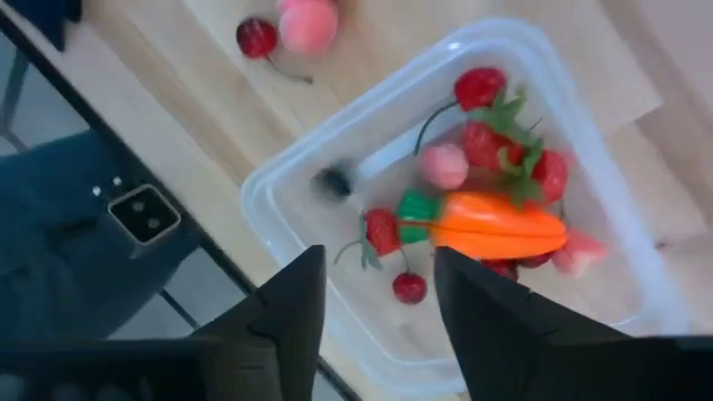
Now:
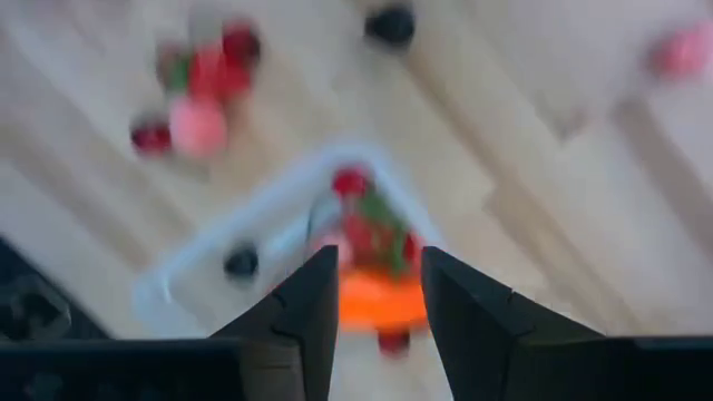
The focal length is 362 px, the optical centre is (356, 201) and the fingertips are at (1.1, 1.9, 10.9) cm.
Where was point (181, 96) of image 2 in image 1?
out of view
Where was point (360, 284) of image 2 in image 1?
[471, 208]
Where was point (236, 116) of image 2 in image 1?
[347, 12]
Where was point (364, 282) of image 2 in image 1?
[476, 206]
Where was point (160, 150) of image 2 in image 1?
[265, 51]
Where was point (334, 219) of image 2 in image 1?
[451, 130]
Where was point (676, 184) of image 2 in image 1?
out of view
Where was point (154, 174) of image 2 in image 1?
[257, 80]
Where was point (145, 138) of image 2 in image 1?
[252, 35]
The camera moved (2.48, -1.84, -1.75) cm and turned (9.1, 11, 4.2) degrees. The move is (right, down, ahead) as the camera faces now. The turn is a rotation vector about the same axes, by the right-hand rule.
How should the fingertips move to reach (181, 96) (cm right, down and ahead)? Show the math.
Same point in image 1: out of view, so can't triangulate
Depth: about 21.5 cm
Right of the camera = (x - centre x) * depth / focal length = (181 - 356) * 21.5 / 362 = -10.4 cm
Down from the camera = (y - centre y) * depth / focal length = (96 - 201) * 21.5 / 362 = -6.2 cm
Offset = (right, down, depth) - fingertips = (-10.4, -6.2, 21.5) - (1.1, 1.9, 10.9) = (-11.5, -8.1, 10.6) cm
Between the fingers? no
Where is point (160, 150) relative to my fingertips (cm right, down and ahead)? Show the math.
Same point in image 1: (265, 51)
Lens distortion: small
With the camera's turn undone = (265, 51) rotated by (-9.1, -11, -4.2) degrees = (184, 116)
Shift in y = 116 - 150 = -34 px
Pixels from centre = 116 - 201 = -85 px
Depth = (focal length * move down - pixels from centre * move ahead) / shift = (362 * (-1.84) - (-85) * (-1.75)) / (-34) = (-666.08 - 148.75) / (-34) = -814.83 / (-34) = 24.0 cm
Right of the camera = (x - centre x) * depth / focal length = (160 - 356) * 24.0 / 362 = -13.0 cm
Down from the camera = (y - centre y) * depth / focal length = (150 - 201) * 24.0 / 362 = -3.4 cm
Offset = (right, down, depth) - fingertips = (-13.0, -3.4, 24.0) - (1.1, 1.9, 10.9) = (-14.1, -5.3, 13.1) cm
Between the fingers? no
